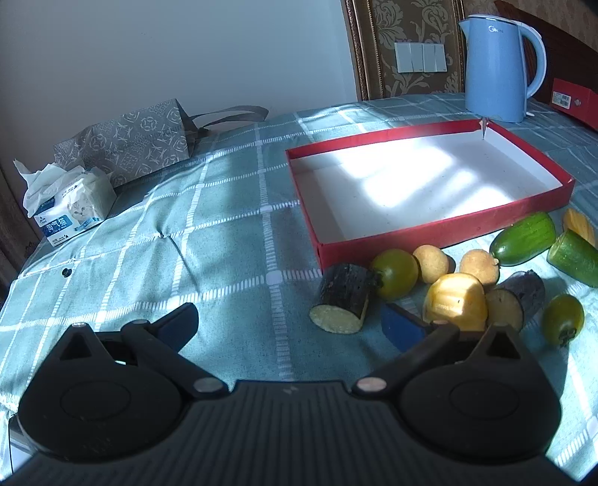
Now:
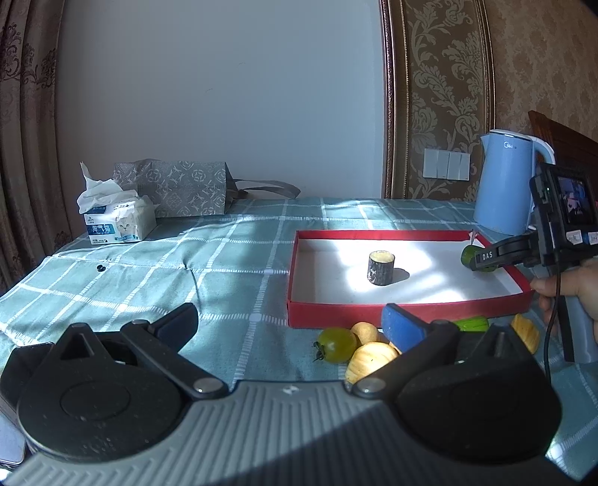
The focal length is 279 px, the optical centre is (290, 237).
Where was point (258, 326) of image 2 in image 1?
[283, 289]
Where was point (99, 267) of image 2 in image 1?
[64, 272]
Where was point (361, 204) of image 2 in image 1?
[342, 110]
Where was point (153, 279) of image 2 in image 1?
[127, 263]
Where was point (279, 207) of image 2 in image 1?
[250, 133]
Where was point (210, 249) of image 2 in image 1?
[184, 202]
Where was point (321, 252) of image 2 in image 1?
[322, 169]
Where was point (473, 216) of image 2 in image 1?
[465, 106]
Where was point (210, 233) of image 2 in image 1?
[180, 184]
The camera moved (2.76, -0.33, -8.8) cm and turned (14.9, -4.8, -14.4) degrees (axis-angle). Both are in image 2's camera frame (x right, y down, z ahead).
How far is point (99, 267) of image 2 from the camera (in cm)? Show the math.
Match in image 1: (64, 272)
Lens distortion: too large to triangulate
Estimated depth ≈ 37.2 cm
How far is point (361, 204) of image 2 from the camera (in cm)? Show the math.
Match in image 1: (342, 110)
Lens distortion: too large to triangulate
Estimated depth ≈ 66.9 cm
